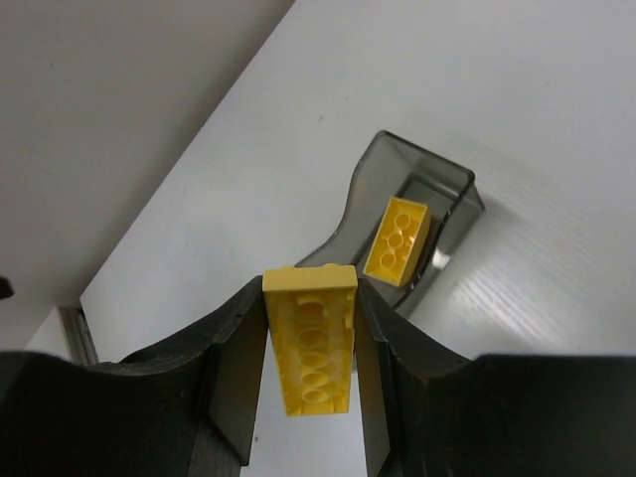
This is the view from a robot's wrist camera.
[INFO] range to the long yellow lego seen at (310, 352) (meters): 0.151
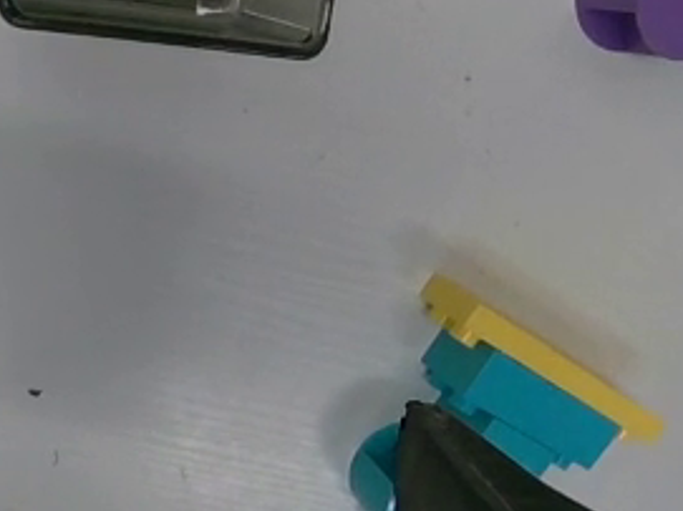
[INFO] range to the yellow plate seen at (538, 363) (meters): 0.343
